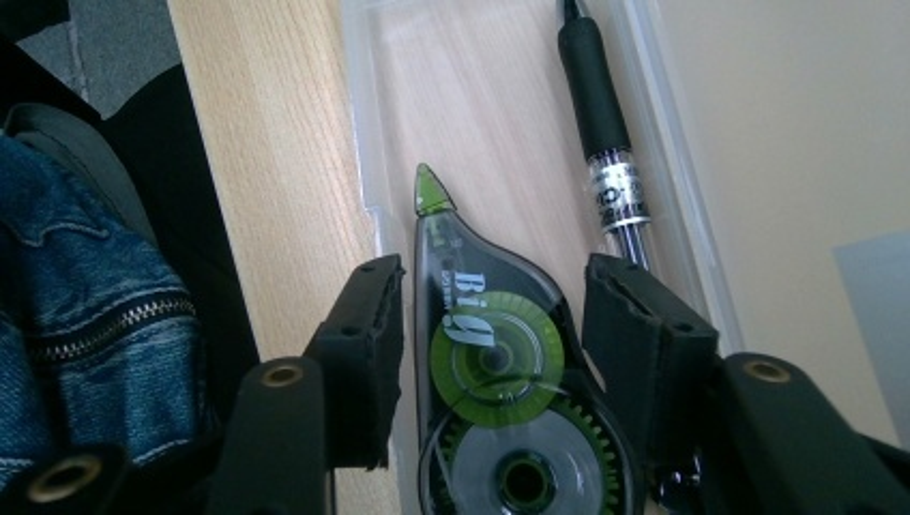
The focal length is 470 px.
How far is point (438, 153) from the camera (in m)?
0.135
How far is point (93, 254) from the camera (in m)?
0.183
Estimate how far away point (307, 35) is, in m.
0.149
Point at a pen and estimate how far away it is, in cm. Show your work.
Position in the image: (617, 189)
Opposite edges: (583, 139), (624, 129)
Size in pixels = sqrt((624 - 583)**2 + (139 - 129)**2) = 42 px
Real size ~ 1.0 cm
Distance from the camera = focal length * real size / size in pixels = 470 * 1.0 / 42 = 11.2 cm
